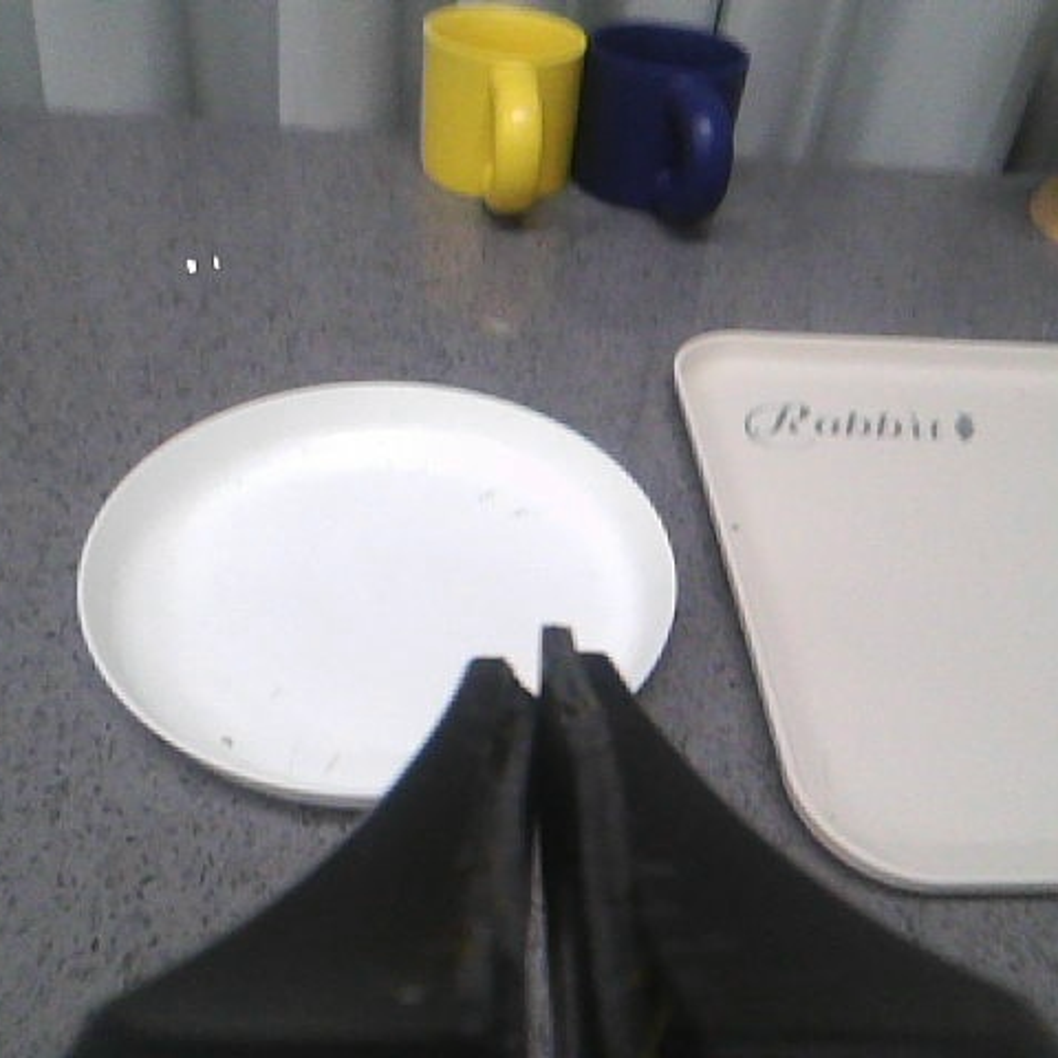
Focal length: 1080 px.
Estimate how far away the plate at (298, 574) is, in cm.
35.9
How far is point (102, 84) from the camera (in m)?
0.64
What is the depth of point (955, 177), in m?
0.68
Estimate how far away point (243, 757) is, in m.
0.30
